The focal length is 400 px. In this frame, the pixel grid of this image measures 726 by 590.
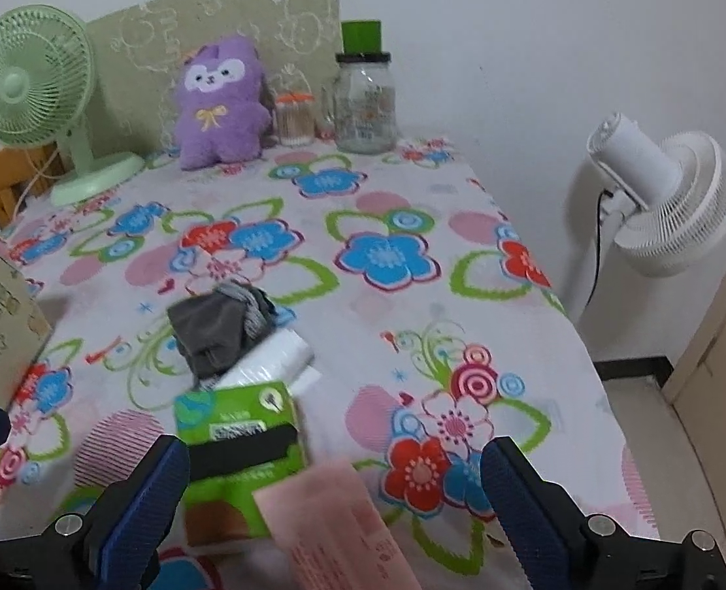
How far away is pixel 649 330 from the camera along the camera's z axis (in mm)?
975

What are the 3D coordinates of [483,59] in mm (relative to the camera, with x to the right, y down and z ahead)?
(204, -394, 566)

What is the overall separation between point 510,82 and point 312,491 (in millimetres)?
688

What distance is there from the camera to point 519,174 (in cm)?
69.3

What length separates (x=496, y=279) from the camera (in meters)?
0.293

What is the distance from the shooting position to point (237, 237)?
1.144 feet

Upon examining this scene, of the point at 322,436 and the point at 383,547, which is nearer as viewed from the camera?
the point at 383,547

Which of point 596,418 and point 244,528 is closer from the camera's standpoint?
point 244,528

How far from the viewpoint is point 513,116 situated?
0.628m

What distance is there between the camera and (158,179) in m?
0.501

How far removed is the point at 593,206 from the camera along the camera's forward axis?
2.402 feet

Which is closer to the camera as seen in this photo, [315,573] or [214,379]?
[315,573]

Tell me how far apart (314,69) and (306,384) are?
1.806ft

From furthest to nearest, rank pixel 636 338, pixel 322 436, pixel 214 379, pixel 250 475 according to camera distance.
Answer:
pixel 636 338, pixel 214 379, pixel 322 436, pixel 250 475

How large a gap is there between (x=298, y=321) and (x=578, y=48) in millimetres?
689

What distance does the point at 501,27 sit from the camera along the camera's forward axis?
0.529 m

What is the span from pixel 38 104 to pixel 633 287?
125.2 cm

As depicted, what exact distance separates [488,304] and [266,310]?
0.485 feet

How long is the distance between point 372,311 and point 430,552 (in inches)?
6.16

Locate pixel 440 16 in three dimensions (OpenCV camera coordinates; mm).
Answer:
(131, -447, 524)

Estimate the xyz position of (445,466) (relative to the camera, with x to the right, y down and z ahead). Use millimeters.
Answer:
(40, 79, 174)

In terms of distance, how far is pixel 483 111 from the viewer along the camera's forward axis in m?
0.623

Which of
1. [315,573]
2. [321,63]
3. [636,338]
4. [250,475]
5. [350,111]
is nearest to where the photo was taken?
[315,573]
